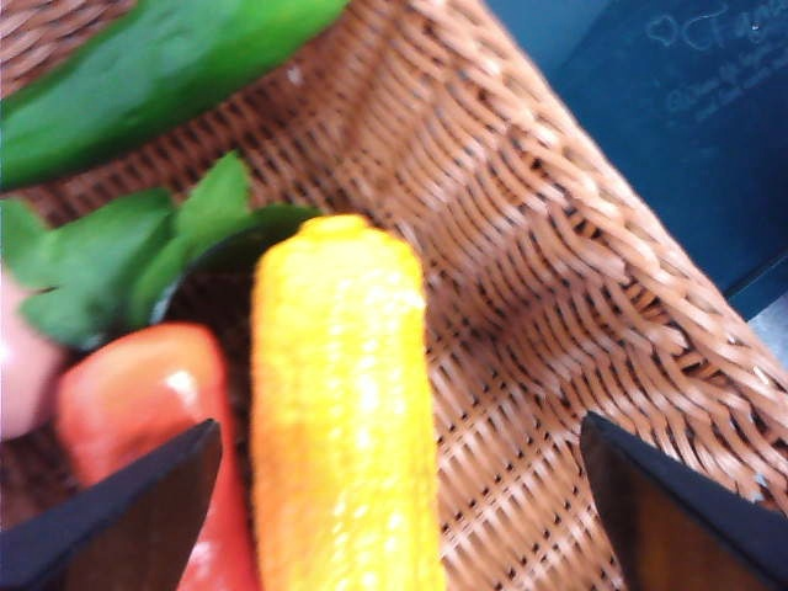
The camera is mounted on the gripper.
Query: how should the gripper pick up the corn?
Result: grip gently across its sides
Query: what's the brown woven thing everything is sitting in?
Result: a wicker basket
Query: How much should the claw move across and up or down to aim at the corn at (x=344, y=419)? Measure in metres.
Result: 0.014 metres left and 0.001 metres up, roughly.
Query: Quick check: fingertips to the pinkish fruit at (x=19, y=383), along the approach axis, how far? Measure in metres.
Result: The pinkish fruit at (x=19, y=383) is 0.017 metres ahead.
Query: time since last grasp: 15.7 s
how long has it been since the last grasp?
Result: it's been 15.7 seconds since the last grasp.
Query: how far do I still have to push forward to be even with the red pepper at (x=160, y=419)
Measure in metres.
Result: Around 0.007 metres to go.
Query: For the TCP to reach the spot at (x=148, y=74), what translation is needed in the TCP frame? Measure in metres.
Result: Looks like 0.069 metres left, 0.074 metres up and 0.055 metres forward.
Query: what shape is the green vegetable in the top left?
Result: long and rounded
